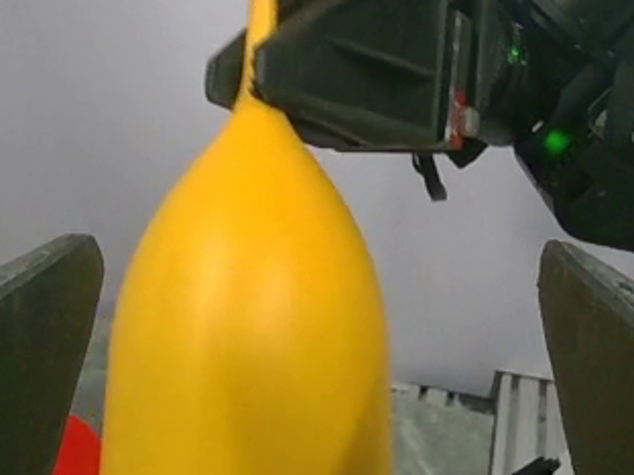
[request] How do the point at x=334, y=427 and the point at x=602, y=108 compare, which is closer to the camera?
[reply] It's the point at x=334, y=427.
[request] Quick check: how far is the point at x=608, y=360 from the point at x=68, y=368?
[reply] It comes to 3.5 inches.
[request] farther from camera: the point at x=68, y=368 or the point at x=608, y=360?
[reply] The point at x=68, y=368, it's more distant.
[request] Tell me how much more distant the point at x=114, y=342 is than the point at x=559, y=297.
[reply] Approximately 3.2 inches.
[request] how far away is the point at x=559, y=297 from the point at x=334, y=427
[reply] It comes to 3.4 inches.
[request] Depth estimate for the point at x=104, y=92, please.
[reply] It's 32.6 inches away.
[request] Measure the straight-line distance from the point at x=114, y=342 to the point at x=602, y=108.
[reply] Approximately 9.7 inches.
